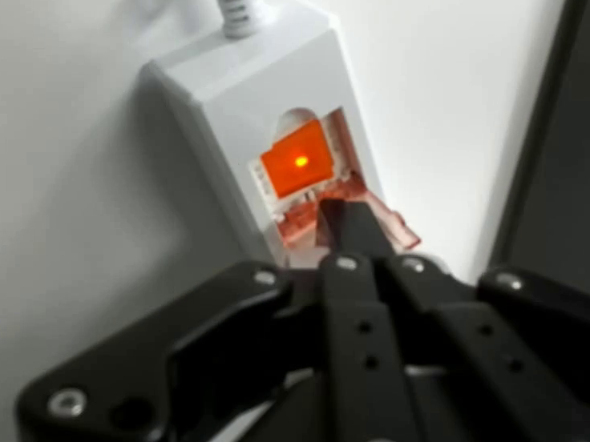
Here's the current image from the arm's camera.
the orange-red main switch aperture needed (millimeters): 21
